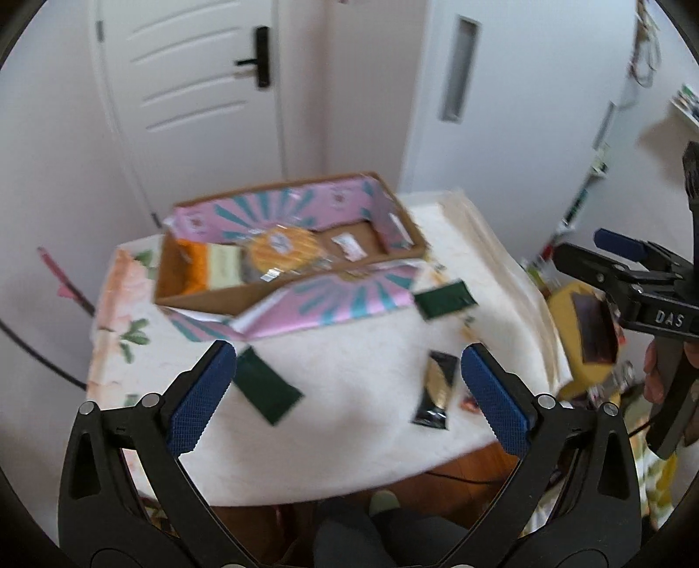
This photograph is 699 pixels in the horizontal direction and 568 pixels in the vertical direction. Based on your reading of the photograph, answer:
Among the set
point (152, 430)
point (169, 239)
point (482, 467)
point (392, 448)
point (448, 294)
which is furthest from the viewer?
point (482, 467)

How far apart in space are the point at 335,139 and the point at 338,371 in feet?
2.84

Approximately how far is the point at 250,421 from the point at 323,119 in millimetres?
1163

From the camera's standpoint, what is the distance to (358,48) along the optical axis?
0.50 metres

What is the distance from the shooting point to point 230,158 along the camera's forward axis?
3.546ft

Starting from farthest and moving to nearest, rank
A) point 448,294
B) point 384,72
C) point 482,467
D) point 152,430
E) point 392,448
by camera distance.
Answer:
point 482,467, point 384,72, point 448,294, point 392,448, point 152,430

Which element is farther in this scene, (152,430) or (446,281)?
(446,281)

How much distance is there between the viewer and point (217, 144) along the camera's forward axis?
39.60 inches

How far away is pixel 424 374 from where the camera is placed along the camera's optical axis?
29.9 cm

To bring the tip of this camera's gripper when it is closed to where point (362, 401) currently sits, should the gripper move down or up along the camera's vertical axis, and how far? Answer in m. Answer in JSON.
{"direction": "down", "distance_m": 0.117}

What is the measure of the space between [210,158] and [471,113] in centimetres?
109.6

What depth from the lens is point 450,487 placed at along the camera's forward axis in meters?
0.69

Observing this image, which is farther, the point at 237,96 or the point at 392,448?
the point at 237,96

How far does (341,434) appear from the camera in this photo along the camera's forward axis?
25.0cm

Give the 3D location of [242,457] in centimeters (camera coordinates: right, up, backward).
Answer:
(-11.6, -20.7, -22.1)

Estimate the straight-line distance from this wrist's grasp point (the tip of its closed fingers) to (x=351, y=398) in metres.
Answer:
0.19

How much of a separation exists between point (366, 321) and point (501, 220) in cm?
57.9

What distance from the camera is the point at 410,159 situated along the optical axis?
1.462 feet

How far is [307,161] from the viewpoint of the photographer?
122.2 cm

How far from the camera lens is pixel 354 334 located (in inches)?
13.06

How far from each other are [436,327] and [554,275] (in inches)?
51.94

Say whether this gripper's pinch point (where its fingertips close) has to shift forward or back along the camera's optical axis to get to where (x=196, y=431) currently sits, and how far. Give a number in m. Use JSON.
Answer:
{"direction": "back", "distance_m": 0.064}

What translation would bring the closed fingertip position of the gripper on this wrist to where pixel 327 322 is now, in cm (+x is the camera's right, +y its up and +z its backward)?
(-2.8, -3.6, -20.3)

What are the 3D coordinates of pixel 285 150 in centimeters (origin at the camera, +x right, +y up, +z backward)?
(-29.5, 53.7, -114.0)

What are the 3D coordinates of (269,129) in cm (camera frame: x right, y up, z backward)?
(-35.2, 60.0, -103.3)

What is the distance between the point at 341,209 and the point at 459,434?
1.180ft

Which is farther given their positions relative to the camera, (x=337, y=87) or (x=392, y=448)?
(x=337, y=87)
